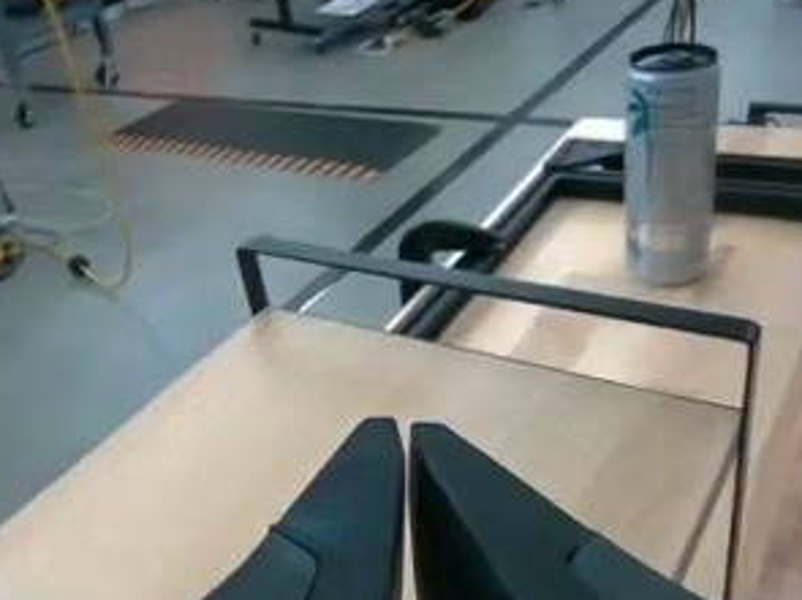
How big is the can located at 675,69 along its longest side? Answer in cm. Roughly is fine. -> 16 centimeters
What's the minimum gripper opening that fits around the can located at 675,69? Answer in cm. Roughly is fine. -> 5 centimeters
